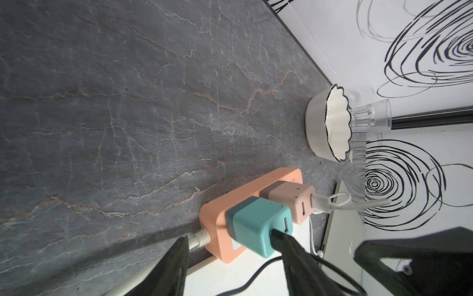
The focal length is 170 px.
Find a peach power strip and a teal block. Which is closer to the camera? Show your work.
Peach power strip: pixel (214, 210), depth: about 15.7 cm
Teal block: pixel (265, 215), depth: about 13.4 cm
Depths: 13.4 < 15.7
Answer: teal block
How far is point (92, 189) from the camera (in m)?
0.12
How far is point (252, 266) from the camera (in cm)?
20.0
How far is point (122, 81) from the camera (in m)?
0.13
